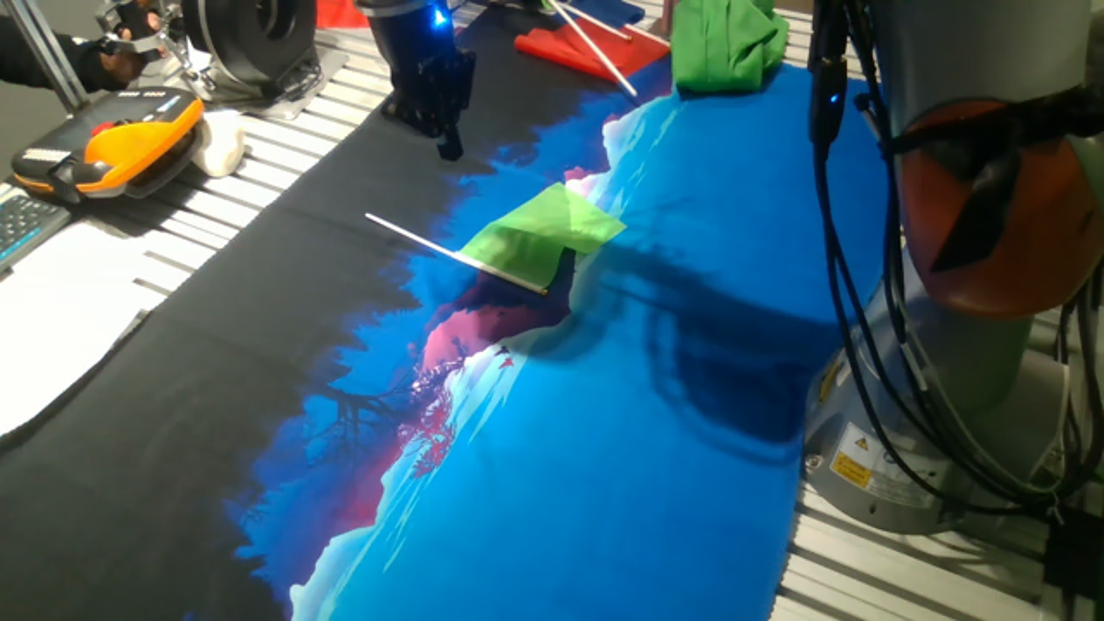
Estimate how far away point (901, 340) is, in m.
0.668
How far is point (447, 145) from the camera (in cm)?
81.2
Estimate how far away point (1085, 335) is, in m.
0.500
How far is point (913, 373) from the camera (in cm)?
65.7
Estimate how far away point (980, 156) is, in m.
0.467
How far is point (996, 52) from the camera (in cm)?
44.8
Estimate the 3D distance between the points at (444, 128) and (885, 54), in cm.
43.3
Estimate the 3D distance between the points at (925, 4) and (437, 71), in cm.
45.0
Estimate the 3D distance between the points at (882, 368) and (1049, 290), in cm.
20.8
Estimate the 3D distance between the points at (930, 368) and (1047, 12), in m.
0.306
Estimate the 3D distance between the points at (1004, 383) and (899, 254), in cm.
18.6
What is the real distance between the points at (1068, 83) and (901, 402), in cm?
30.3
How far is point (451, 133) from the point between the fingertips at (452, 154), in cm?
2.2
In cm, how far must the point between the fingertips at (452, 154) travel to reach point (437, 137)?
4.1
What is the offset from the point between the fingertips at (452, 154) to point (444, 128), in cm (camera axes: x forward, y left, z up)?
-4.3, 0.3, 1.8
